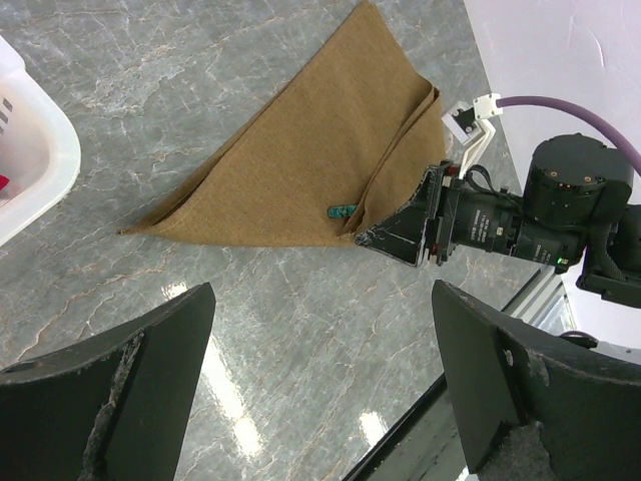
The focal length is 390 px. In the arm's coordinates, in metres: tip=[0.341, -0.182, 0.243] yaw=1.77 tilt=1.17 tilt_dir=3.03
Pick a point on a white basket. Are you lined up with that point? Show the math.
White basket: pixel (38, 139)
Going straight down, the gripper lands at: (163, 305)
Offset right in the picture ~ -0.098 m
Offset up in the picture ~ 0.087 m
Picture right, in the arm's axes = (cos(yaw), sin(yaw)) = (cos(1.77), sin(1.77)) = (-0.198, 0.980)
Picture up, in the arm's axes = (-sin(yaw), cos(yaw)) = (-0.980, -0.198)
Move = offset right * picture right + offset up * picture up = -0.098 * (-0.198, 0.980) + 0.087 * (-0.980, -0.198) = (-0.066, -0.113) m
New position = tip + move = (0.341, -0.182) + (-0.066, -0.113) = (0.275, -0.295) m
Distance to move = sqrt((-0.066)**2 + (-0.113)**2) = 0.131 m
Lined up (within 0.02 m)? 0.131 >= 0.02, so no
